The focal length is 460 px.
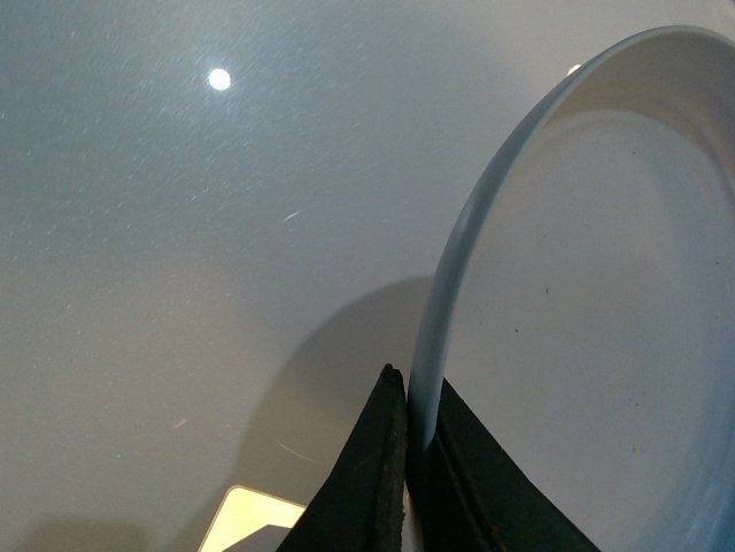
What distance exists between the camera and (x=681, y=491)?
18.1 centimetres

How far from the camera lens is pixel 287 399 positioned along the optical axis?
0.210 m

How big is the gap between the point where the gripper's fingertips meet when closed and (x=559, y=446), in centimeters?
7.2

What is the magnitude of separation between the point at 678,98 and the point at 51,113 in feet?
0.747

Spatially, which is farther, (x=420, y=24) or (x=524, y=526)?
(x=420, y=24)

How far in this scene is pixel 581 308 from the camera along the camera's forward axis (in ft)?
0.469

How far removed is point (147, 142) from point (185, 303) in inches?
2.79

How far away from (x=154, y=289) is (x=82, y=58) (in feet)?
0.328

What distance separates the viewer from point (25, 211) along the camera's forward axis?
6.87 inches

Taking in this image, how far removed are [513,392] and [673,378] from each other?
87 mm

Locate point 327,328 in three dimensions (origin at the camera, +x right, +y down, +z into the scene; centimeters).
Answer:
(-1.9, 2.2, 22.1)

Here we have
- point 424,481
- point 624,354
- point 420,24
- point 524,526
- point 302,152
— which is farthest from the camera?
point 420,24

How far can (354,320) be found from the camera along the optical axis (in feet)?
0.744

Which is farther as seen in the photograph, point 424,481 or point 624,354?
point 624,354

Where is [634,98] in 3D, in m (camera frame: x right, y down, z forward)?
(0.080, -0.055, 0.136)

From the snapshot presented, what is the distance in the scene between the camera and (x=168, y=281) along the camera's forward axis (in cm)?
19.3

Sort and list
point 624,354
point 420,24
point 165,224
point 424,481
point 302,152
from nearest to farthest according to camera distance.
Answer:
point 424,481, point 624,354, point 165,224, point 302,152, point 420,24

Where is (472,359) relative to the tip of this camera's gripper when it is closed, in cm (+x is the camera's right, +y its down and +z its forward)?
(1.9, -0.1, 1.8)

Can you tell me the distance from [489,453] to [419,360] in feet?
0.069

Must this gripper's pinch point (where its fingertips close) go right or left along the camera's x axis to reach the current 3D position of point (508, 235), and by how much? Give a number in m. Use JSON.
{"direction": "right", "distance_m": 0.029}

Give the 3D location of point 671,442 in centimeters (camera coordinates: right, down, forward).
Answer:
(11.8, 6.2, 17.6)

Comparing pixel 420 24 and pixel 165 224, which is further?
pixel 420 24

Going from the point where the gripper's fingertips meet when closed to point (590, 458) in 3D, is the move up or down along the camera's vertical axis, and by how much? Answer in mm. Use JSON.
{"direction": "down", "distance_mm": 37}

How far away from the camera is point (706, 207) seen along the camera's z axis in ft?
0.561

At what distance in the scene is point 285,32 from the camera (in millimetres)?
228

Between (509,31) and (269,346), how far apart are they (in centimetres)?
25.6

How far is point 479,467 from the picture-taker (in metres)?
0.071
